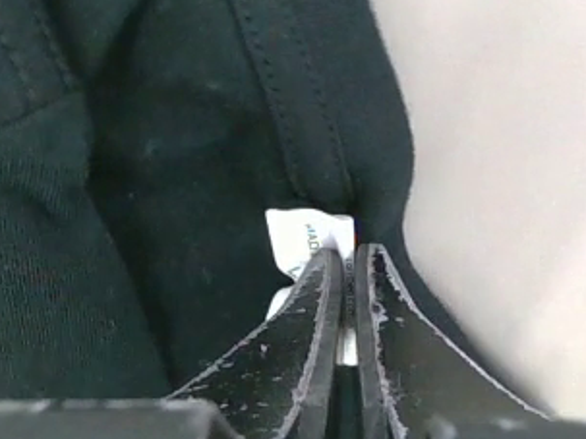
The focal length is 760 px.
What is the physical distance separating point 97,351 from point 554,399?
0.110 metres

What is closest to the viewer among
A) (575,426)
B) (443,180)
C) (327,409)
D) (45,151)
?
(575,426)

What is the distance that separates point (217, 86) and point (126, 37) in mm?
18

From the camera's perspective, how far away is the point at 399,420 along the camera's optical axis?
7.1 cm

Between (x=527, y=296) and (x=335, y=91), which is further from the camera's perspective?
(x=527, y=296)

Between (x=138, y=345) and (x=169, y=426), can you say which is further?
(x=138, y=345)

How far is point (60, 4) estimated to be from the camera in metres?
0.132

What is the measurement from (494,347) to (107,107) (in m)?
0.099

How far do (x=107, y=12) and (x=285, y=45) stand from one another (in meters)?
0.031

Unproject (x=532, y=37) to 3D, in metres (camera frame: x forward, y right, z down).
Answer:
(0.154, 0.051, -0.039)

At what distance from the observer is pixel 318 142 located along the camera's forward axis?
142 mm

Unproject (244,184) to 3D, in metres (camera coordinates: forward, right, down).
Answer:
(0.145, -0.009, -0.007)

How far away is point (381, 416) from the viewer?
0.238 ft

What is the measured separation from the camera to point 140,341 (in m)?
0.144

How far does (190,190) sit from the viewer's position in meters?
0.144

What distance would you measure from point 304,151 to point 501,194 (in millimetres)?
48

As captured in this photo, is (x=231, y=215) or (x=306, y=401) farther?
(x=231, y=215)

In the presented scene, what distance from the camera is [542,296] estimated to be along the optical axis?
0.571ft

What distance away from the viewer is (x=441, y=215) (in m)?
0.158

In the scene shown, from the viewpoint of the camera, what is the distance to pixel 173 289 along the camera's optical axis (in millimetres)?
147

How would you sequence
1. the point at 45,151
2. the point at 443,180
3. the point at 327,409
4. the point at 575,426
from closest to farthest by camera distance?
the point at 575,426, the point at 327,409, the point at 45,151, the point at 443,180

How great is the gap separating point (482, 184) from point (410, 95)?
27 millimetres

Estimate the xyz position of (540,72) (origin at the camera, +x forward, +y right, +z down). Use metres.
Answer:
(0.157, 0.053, -0.032)
